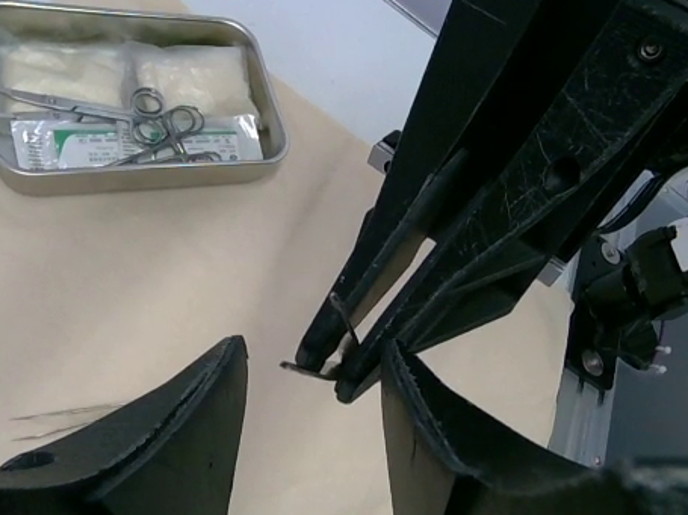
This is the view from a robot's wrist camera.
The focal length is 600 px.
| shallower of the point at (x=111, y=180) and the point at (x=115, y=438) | point at (x=115, y=438) |
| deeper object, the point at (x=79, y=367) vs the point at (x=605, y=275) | point at (x=605, y=275) |
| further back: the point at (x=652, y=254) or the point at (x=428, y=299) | point at (x=652, y=254) |
